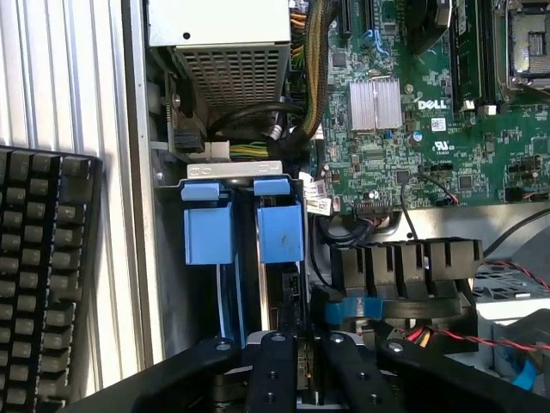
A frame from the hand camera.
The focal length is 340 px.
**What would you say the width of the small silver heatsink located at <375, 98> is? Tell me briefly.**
4.5 cm wide.

